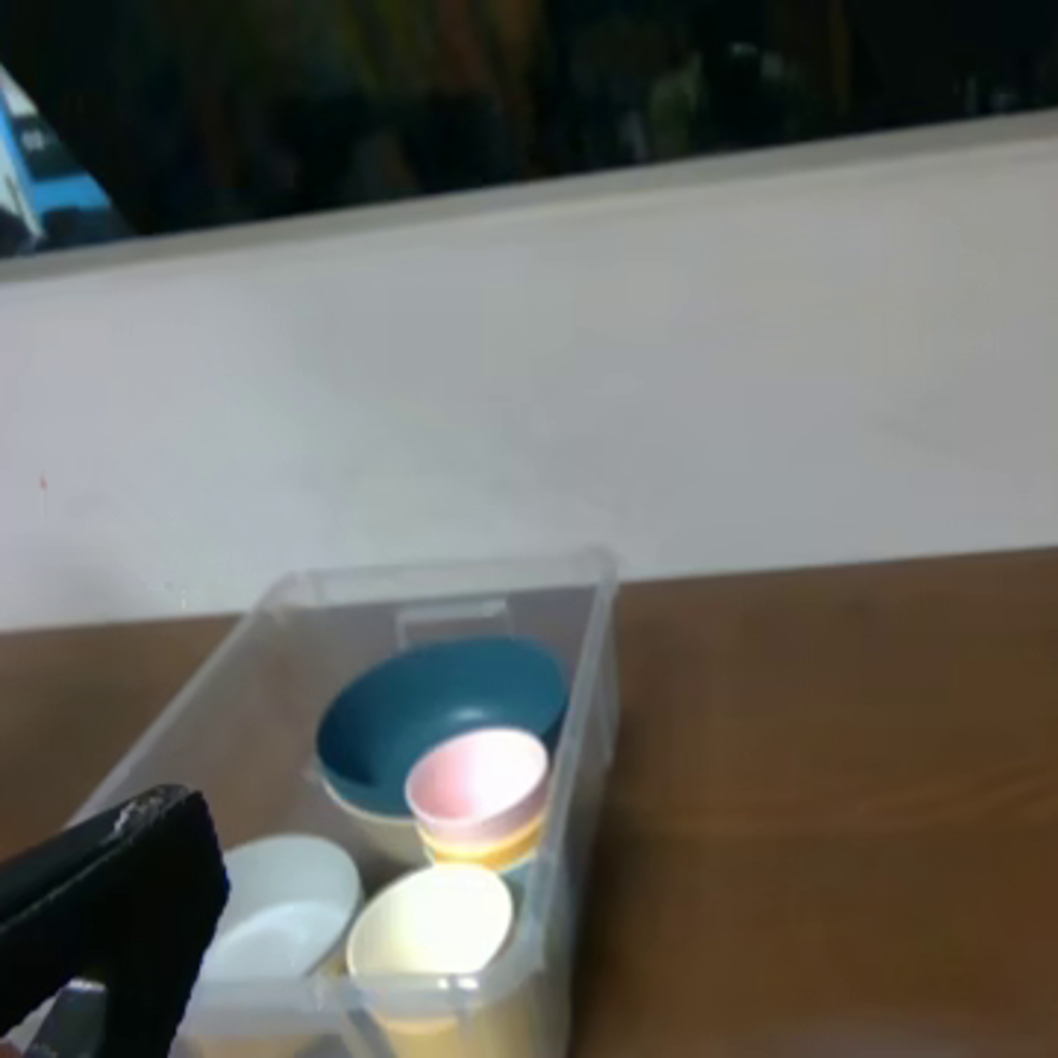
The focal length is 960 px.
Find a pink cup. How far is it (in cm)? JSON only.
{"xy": [477, 777], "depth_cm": 54.1}
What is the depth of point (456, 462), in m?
0.92
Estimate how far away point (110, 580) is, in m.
1.02
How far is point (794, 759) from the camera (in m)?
0.68
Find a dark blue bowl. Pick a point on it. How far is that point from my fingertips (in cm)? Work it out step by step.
Where the fingertips would meet: pixel (659, 875), depth ~ 9.5 cm
Dark blue bowl: pixel (456, 686), depth ~ 69.9 cm
Forward = object depth - fingertip depth = 69.9 - 9.5 = 60.4 cm
Right of the fingertips ~ -15.0 cm
Down from the fingertips ~ 8.3 cm
Straight-line distance = sqrt(forward**2 + right**2 + down**2) = sqrt(60.4**2 + (-15.0)**2 + 8.3**2) = 62.8 cm
